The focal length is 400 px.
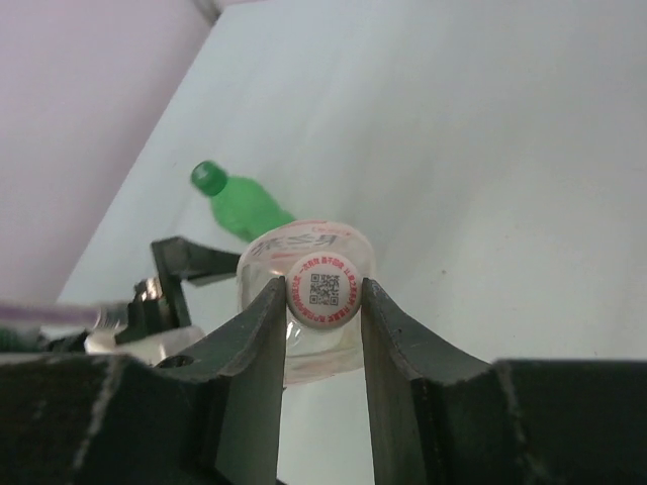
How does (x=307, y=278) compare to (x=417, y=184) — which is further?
(x=417, y=184)

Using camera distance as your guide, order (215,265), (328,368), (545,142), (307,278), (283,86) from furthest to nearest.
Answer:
(283,86), (545,142), (215,265), (328,368), (307,278)

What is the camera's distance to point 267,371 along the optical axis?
11.1 centimetres

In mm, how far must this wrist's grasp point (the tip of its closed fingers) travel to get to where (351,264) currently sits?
14

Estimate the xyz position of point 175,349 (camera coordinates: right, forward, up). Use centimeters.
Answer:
(-6.2, 16.1, -4.3)

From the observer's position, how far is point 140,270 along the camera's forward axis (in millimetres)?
580

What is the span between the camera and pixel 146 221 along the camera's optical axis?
24.34 inches

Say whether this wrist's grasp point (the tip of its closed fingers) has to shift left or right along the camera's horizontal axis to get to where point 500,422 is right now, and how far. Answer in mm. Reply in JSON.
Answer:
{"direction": "right", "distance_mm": 20}

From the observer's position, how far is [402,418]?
0.080 m

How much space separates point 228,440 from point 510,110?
47.9 cm

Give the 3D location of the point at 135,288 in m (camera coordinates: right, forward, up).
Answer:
(-0.108, 0.222, -0.025)

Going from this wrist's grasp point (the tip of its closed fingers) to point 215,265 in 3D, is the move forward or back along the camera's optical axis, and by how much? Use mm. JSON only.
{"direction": "forward", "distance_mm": 106}

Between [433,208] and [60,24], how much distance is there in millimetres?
639

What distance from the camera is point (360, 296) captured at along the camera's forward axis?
5.83 inches

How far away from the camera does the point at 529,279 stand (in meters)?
0.369

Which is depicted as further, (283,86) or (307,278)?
(283,86)

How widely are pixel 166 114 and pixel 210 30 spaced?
20.7 centimetres

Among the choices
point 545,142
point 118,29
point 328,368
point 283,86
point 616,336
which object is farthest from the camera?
point 118,29

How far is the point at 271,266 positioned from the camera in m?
0.194

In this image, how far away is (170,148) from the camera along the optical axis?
0.671 meters

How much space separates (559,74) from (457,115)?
117 mm

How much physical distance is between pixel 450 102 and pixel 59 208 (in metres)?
0.643

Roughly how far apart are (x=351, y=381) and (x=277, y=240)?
242mm

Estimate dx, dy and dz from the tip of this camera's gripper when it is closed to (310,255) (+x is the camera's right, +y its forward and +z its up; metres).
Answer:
(-0.005, 0.002, 0.013)

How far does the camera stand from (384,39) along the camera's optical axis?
0.574 m

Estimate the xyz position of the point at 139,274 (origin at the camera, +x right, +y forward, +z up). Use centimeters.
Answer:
(-27.7, 57.7, -4.3)

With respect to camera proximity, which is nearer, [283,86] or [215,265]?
[215,265]
